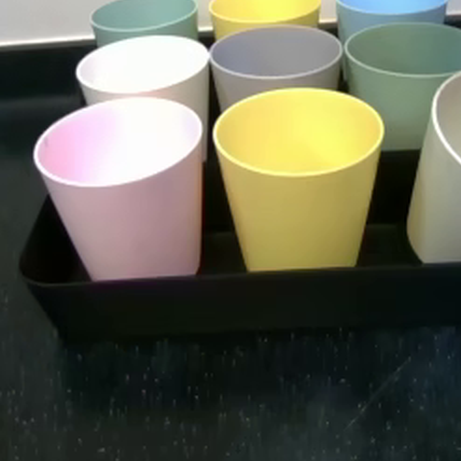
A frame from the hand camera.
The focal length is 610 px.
[request] Sweeping your eyes right to left across the picture, which one do you see second, the pink cup near (120, 150) or the yellow cup near (297, 135)?
A) the pink cup B) the yellow cup
[reply] A
[request] If a vertical line swept across the image from right to left, which would it hit last: the yellow cup near (297, 135) or the white cup near (144, 66)?
A) the white cup B) the yellow cup
[reply] A
[request] Where should a robot be, right or left of the black tray near (398, 292), to push it away from the side edge of the picture it's nearest?
A) right B) left
[reply] A
[request] Which way should the white cup near (144, 66) slide to reach the nearer side edge of the photo, right or left?
A) right B) left
[reply] B
